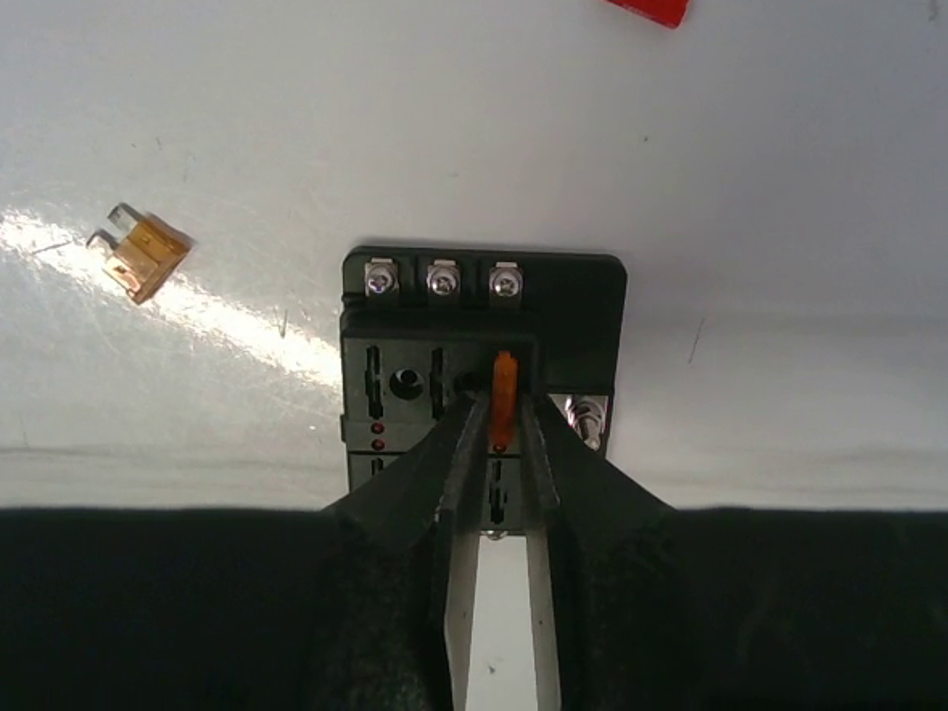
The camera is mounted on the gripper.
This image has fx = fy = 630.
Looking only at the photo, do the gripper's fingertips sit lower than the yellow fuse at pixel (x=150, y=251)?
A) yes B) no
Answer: A
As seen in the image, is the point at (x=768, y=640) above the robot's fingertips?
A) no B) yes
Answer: A
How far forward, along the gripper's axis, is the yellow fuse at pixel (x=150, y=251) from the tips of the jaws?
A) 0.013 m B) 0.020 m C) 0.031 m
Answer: C
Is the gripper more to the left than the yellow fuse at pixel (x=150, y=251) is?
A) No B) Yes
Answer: A
